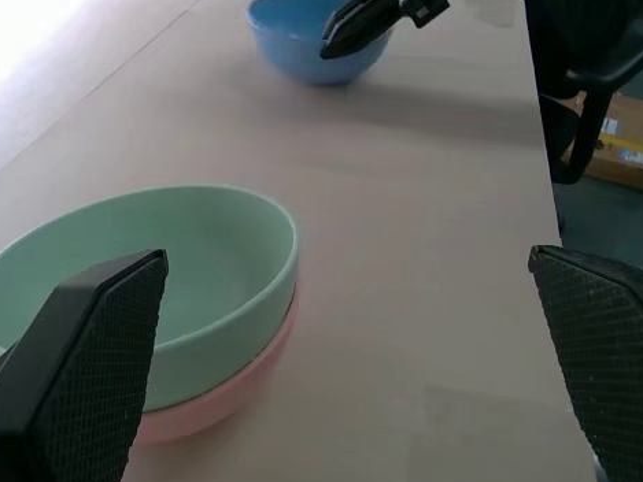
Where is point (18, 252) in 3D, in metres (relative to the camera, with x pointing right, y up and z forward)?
(-0.137, -0.005, 0.237)

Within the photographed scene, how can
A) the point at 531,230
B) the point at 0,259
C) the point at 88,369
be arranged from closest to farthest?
1. the point at 88,369
2. the point at 0,259
3. the point at 531,230

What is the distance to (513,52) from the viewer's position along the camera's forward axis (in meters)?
0.524

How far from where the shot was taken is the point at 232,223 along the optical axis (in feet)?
0.860

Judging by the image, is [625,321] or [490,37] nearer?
[625,321]

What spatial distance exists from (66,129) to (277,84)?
0.186 metres

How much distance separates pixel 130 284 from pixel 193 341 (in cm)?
9.8

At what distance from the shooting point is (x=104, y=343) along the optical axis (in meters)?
0.072

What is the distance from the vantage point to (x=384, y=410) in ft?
0.790

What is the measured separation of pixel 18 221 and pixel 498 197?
0.318 meters

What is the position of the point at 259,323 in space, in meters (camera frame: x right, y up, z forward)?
(-0.023, -0.030, 0.200)

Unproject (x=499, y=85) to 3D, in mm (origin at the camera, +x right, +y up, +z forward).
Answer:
(156, 137, 472)

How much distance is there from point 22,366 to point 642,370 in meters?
0.078

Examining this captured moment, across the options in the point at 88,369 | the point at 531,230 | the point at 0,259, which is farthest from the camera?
the point at 531,230

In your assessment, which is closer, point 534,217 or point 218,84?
point 534,217

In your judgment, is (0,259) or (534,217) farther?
(534,217)

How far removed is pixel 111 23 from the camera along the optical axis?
0.615 m

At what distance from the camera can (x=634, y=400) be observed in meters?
0.074

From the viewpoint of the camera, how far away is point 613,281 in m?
0.079

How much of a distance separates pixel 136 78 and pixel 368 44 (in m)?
0.227

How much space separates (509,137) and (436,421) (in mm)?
252

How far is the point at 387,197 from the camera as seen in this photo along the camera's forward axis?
35.6cm

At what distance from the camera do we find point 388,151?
1.303ft
